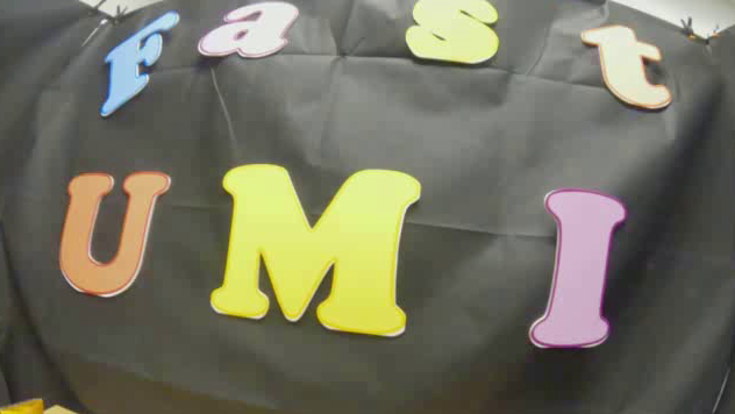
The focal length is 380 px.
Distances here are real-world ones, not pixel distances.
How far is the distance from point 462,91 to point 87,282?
0.93m

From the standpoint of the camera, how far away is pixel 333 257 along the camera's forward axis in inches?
24.70

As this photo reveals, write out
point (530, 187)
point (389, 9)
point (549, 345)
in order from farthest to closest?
point (389, 9)
point (530, 187)
point (549, 345)

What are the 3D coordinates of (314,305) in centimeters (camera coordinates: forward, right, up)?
(61.5, -9.3, -18.9)

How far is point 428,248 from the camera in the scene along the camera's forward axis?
61.3 centimetres

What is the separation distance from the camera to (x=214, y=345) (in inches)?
23.97

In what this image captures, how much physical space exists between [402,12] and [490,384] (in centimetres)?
94.2

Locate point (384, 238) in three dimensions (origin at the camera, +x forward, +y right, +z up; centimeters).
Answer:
(62.3, 2.8, -6.1)

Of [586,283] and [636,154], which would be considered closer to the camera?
[586,283]

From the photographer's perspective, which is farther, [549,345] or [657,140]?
[657,140]

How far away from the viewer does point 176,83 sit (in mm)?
786

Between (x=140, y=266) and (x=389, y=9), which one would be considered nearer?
(x=140, y=266)

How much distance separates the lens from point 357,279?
2.006 feet

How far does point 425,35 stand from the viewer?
2.565ft

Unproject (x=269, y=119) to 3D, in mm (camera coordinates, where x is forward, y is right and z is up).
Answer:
(725, -198, 210)

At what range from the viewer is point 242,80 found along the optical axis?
759mm

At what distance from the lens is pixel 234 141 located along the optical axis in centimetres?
72.2

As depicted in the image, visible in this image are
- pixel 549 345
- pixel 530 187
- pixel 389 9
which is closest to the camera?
pixel 549 345

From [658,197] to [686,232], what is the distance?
0.11 m

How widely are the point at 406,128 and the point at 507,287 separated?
0.38 m

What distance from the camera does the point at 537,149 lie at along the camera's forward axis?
0.67 meters

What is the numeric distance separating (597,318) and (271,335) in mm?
591

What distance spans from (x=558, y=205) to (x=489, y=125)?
222mm
